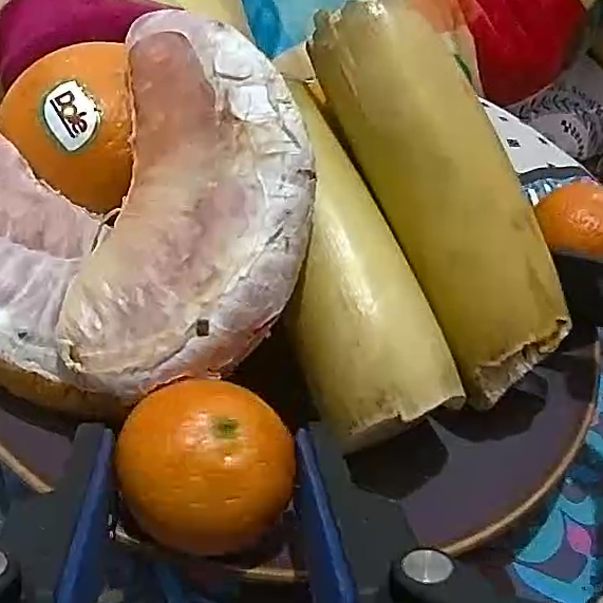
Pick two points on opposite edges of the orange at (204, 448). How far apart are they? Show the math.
True size ≈ 3.1 cm
Endpoints: (204, 379), (204, 554)
Size in the image = 554 - 379 = 175 px
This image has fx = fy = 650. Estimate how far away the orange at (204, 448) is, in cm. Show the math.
Distance from the camera = focal length × true size / size in the image = 650 × 3.1 / 175 = 11.5 cm
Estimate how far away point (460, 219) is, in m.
0.15
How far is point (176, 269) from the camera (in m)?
0.13
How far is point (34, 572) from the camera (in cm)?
7.9
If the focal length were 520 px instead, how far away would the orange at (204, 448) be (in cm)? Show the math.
Distance from the camera = focal length × true size / size in the image = 520 × 3.1 / 175 = 9.2 cm
